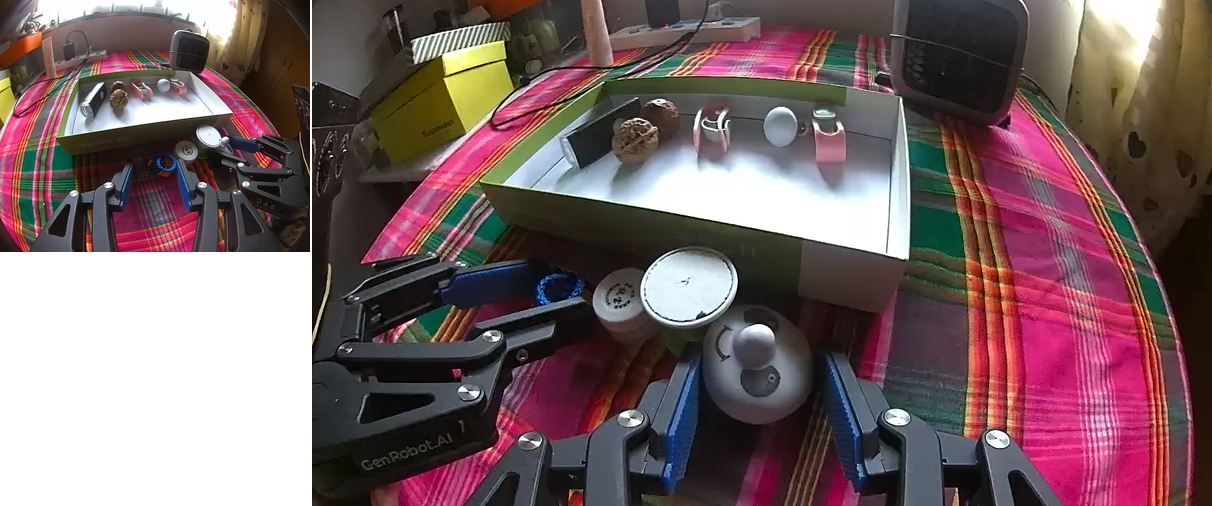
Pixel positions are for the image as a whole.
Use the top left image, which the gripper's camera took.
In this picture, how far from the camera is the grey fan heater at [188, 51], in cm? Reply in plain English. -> In camera coordinates, the grey fan heater at [188, 51] has a depth of 27.4 cm.
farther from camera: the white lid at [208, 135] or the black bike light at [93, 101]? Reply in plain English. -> When the white lid at [208, 135] and the black bike light at [93, 101] are compared by camera distance, the farther is the black bike light.
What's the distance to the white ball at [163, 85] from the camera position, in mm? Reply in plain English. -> Relative to the camera, the white ball at [163, 85] sits at a depth of 215 mm.
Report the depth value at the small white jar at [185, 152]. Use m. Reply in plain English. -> From the viewpoint of this photo, the small white jar at [185, 152] is 0.126 m away.
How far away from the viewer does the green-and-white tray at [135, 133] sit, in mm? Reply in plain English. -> The range from the camera to the green-and-white tray at [135, 133] is 124 mm.
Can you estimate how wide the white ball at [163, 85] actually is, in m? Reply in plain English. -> The white ball at [163, 85] is approximately 0.026 m in width.
